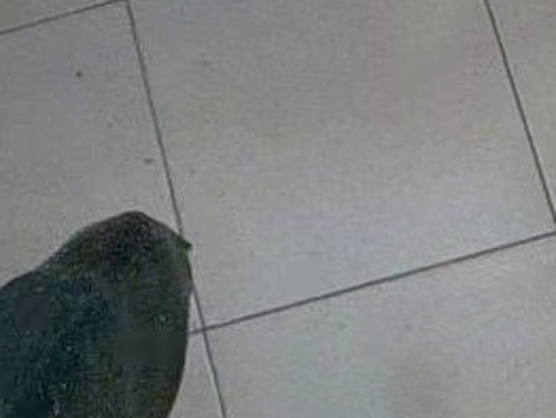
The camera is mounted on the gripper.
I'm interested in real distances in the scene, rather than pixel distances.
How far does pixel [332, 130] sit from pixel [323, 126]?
I get 0.3 in.
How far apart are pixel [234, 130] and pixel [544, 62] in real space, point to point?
Straight line: 10.6 in.
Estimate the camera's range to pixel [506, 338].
Around 26.1 in.
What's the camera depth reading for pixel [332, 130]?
I'd estimate 28.2 in.
